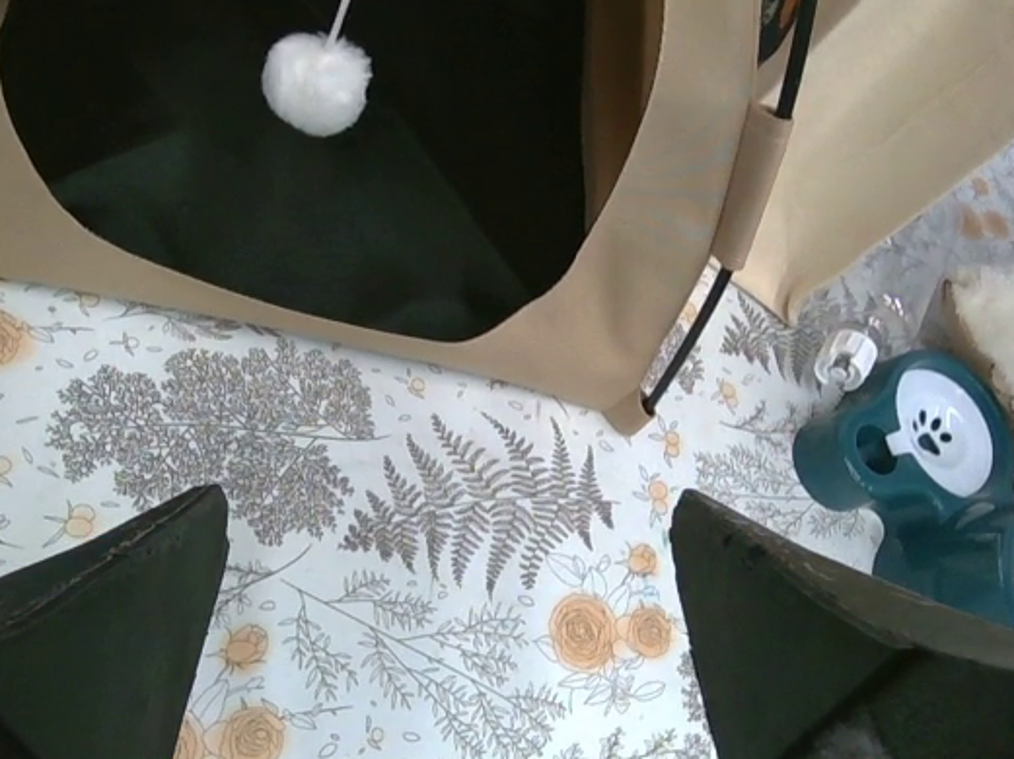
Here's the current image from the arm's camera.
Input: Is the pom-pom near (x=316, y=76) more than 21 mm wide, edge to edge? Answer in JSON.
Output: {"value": true}
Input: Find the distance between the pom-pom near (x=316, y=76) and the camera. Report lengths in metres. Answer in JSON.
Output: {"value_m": 0.285}
